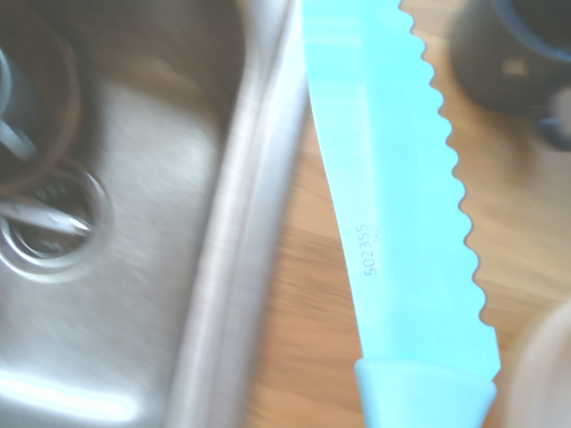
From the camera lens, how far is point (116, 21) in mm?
533

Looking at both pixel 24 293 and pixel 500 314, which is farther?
pixel 24 293

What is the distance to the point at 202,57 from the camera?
53.3 cm

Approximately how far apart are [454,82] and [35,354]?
438 mm

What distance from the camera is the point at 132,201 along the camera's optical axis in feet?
1.743

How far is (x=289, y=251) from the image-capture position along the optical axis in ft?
1.147

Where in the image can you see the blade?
[393,205]

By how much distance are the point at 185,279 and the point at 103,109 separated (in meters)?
0.187

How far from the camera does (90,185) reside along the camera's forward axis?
533 millimetres

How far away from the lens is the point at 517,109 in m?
0.357

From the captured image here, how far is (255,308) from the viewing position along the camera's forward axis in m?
0.340

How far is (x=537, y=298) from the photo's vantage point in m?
0.350

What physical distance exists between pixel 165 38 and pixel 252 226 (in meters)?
0.280

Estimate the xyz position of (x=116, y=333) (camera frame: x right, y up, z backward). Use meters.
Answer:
(-0.161, -0.118, -0.516)

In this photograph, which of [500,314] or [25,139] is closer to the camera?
[500,314]

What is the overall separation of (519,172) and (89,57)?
40.9 centimetres

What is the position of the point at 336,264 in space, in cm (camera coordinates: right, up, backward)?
(3.2, -3.6, -34.9)
